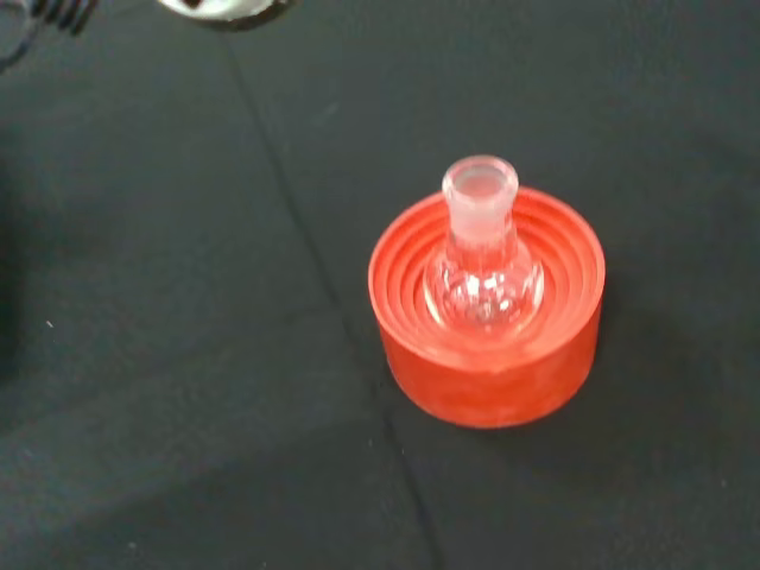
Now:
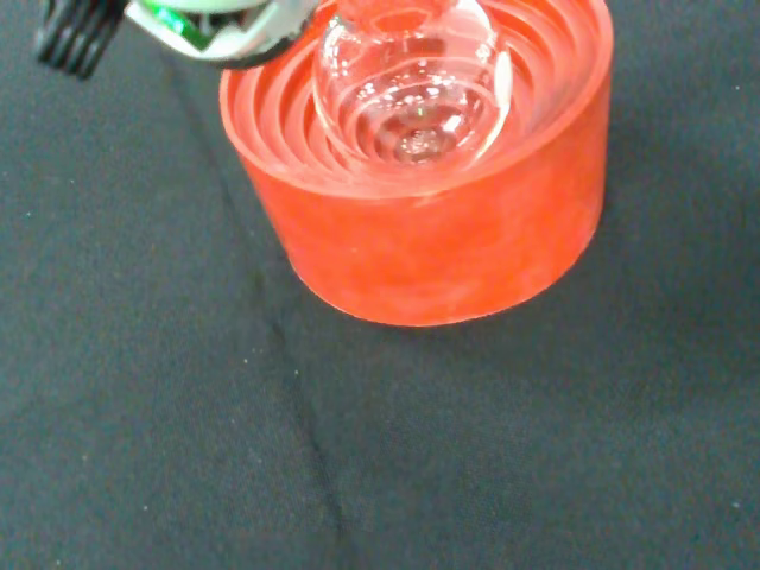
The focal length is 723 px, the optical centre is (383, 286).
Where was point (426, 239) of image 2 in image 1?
[493, 387]
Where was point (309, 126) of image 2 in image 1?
[416, 294]
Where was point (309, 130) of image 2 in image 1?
[416, 296]
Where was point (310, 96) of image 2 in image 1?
[416, 278]
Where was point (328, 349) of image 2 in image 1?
[422, 438]
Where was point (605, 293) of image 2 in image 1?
[594, 413]
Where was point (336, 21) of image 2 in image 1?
[444, 254]
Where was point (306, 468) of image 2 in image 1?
[414, 514]
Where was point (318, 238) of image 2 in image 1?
[426, 378]
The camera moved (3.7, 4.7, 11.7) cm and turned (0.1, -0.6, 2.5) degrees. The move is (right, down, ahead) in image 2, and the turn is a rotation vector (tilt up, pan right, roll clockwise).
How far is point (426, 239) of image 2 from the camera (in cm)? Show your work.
Same point in image 1: (493, 387)
Lens distortion: small
Corrected for the turn = (493, 387) rotated by (-0.1, 0.6, -2.5) degrees = (505, 383)
Disparity in y = 383 − 239 = 144 px
Pixels from centre = 383 − 286 = 97 px
Depth = (focal length × move down − pixels from centre × move ahead) ÷ disparity = (723 × 4.7 − 97 × 11.7) ÷ 144 = (3398.1 − 1134.9) ÷ 144 = 2263.2 ÷ 144 = 15.7 cm
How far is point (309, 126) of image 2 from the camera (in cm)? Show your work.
Same point in image 1: (416, 294)
Lens distortion: small
Corrected for the turn = (416, 294) rotated by (-0.1, 0.6, -2.5) degrees = (424, 294)
Disparity in y = 294 − 126 = 168 px
Pixels from centre = 294 − 286 = 8 px
Depth = (focal length × move down − pixels from centre × move ahead) ÷ disparity = (723 × 4.7 − 8 × 11.7) ÷ 168 = (3398.1 − 93.6) ÷ 168 = 3304.5 ÷ 168 = 19.7 cm
